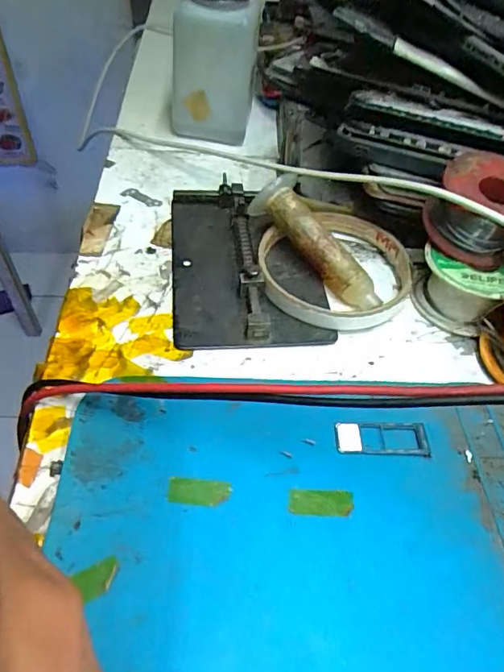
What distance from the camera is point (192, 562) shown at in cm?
17.1

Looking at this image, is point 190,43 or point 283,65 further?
point 283,65

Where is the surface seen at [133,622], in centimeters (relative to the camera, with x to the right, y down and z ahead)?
(-3.8, 9.2, 15.8)

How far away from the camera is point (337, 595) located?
0.560ft

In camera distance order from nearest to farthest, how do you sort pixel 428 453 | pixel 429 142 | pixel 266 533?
1. pixel 266 533
2. pixel 428 453
3. pixel 429 142

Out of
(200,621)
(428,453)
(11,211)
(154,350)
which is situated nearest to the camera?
(200,621)

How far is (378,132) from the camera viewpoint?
10.80 inches

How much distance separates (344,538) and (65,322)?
0.515ft

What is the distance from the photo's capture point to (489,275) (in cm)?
23.8

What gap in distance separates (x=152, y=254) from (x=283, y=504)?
0.153 metres

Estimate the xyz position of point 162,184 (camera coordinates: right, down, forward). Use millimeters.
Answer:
(-58, -98, 319)

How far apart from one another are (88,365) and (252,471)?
0.088 m

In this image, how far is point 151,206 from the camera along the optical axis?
11.88 inches

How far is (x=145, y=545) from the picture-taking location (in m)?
0.173

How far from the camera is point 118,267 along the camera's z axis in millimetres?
263

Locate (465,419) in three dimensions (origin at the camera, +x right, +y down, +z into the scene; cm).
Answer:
(9.3, 3.6, 21.5)

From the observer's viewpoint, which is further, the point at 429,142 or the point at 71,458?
the point at 429,142

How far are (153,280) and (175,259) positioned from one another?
0.019m

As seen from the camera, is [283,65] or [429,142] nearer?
[429,142]

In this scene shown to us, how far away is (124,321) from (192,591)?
0.126m

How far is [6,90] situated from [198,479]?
146.9 cm

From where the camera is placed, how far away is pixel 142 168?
330 millimetres

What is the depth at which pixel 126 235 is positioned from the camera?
0.280 meters
